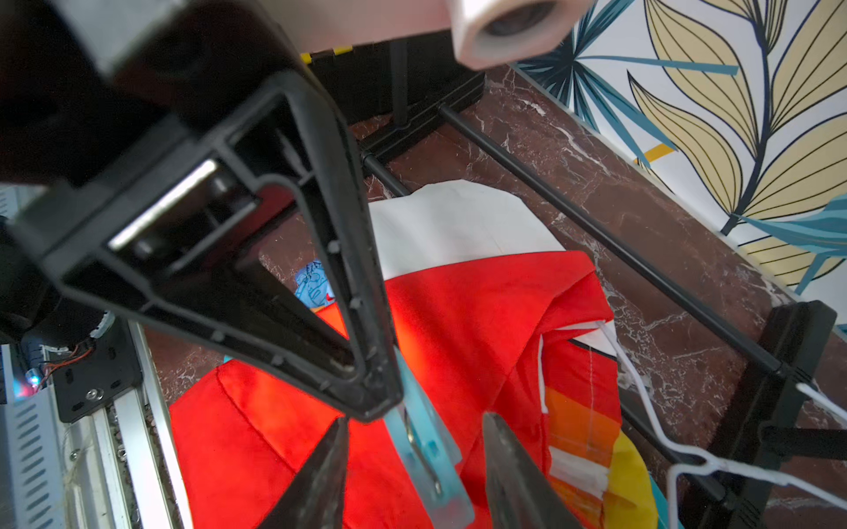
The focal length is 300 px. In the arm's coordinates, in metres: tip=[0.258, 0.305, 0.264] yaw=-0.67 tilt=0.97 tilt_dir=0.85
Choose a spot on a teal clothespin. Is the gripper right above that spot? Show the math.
Teal clothespin: at (421, 437)
Spot straight below the gripper: (418, 430)
Offset right in the picture ≈ 0.000 m
Offset up in the picture ≈ -0.002 m
Picture right, in the arm's axes = (cos(yaw), sin(yaw)) = (cos(-0.67), sin(-0.67)) = (0.784, -0.621)
Picture up, in the arm's axes = (-sin(yaw), cos(yaw)) = (0.621, 0.784)
Move = offset right × picture right + offset up × picture up = 0.000 × (0.784, -0.621) + (-0.002) × (0.621, 0.784) = (-0.001, -0.002) m
Goal = tip + move = (0.258, 0.305) + (-0.001, -0.002) = (0.257, 0.303) m
Length of the move = √((-0.001)² + (-0.002)²) = 0.002 m
Lined up (within 0.02 m)? 0.002 < 0.02, so yes
